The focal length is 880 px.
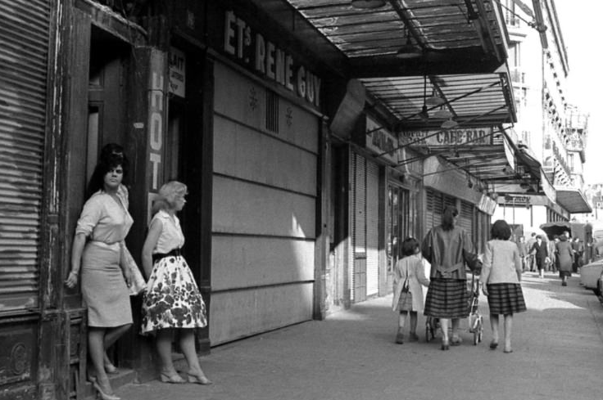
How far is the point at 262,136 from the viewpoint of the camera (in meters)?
11.5

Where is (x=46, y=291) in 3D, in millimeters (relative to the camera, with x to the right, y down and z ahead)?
(-1822, 655, 6522)

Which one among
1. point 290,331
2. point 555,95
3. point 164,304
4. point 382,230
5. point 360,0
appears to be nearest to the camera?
point 164,304

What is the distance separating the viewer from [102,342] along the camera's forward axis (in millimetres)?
6964

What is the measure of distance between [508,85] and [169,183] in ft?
28.9

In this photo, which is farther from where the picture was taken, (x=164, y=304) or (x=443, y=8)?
(x=443, y=8)

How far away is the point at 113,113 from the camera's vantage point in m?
7.84

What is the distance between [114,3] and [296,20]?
14.3ft

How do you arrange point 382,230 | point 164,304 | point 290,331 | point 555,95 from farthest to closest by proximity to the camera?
point 555,95, point 382,230, point 290,331, point 164,304

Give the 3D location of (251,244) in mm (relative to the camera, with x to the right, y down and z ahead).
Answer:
(-614, 562, 11151)

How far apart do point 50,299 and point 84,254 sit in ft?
1.54

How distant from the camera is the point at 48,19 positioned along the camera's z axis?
260 inches

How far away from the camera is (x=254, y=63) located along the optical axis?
35.8 feet

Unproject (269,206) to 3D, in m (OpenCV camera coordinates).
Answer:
(-0.42, 0.09, 11.78)

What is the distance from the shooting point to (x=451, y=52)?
12.8 m

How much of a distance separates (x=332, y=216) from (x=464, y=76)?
3.27 metres

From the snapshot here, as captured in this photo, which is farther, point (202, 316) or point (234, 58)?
point (234, 58)

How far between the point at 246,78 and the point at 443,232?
318 cm

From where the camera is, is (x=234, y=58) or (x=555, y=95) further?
(x=555, y=95)

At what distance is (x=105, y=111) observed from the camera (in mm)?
7862

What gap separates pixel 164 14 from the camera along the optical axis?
27.2 feet

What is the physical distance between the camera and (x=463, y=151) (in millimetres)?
23770

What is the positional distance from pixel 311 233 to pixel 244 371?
17.1 feet
